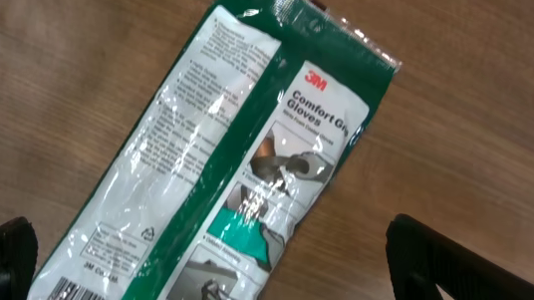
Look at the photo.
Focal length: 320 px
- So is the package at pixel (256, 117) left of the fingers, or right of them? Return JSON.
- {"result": "right"}
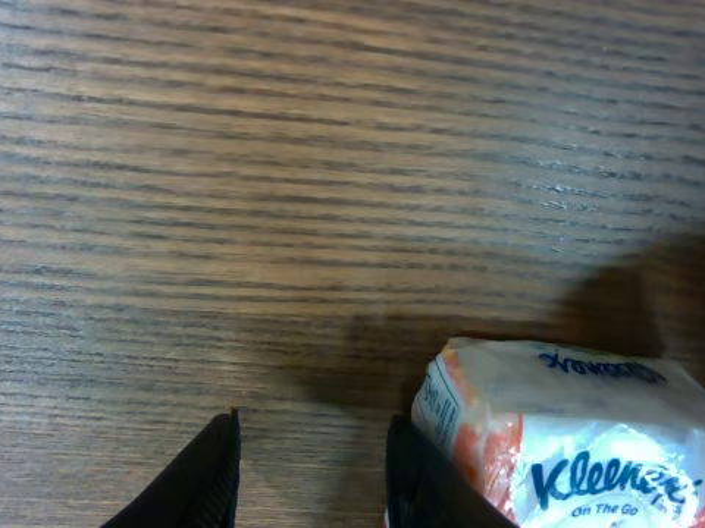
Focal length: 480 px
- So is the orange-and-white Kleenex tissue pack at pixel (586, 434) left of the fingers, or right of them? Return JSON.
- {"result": "right"}
